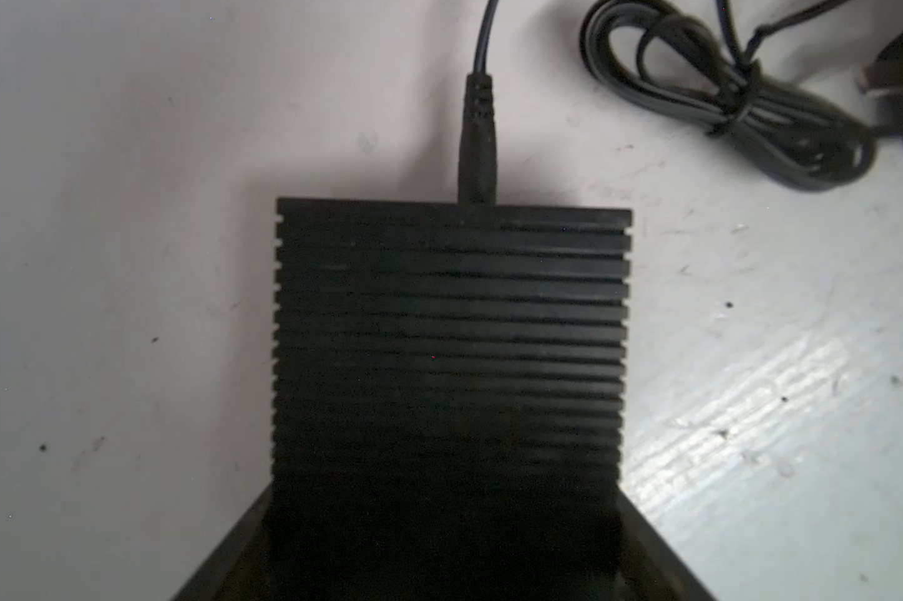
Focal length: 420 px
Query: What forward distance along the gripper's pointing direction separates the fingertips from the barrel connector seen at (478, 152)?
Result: 0.9 in more.
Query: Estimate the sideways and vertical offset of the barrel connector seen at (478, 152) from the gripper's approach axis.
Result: Shift 0.4 in to the right and 2.6 in up.
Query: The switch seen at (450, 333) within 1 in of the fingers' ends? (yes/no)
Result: no
